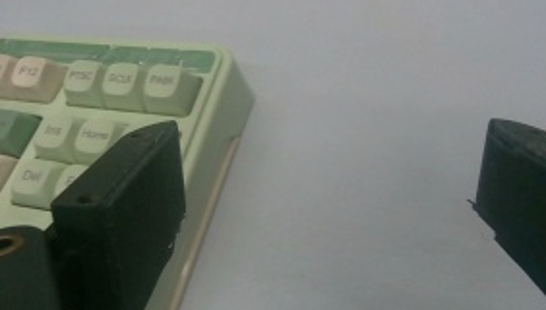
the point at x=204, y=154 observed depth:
167 mm
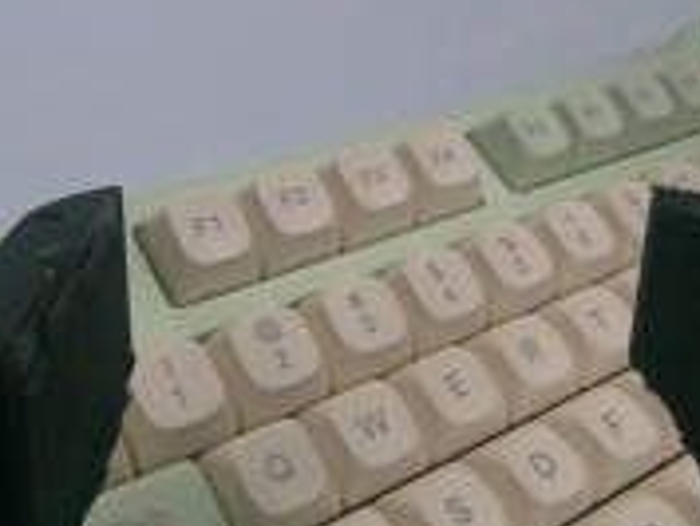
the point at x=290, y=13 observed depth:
276 mm
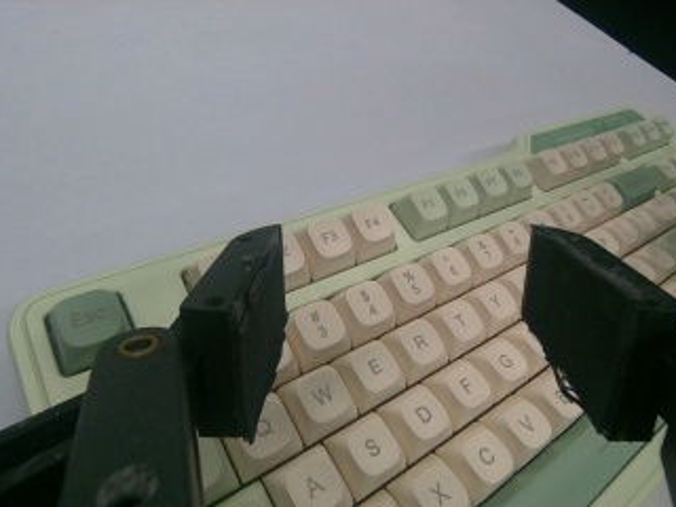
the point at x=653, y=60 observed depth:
513 mm
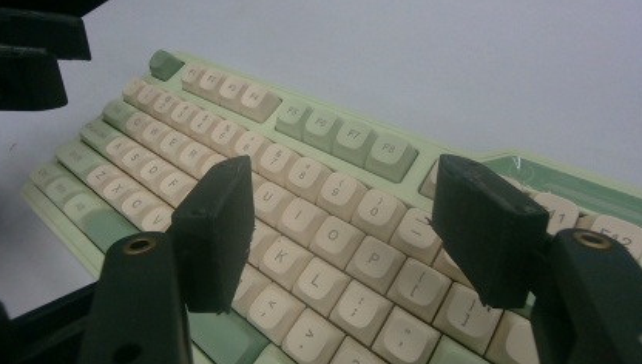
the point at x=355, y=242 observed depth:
135 mm
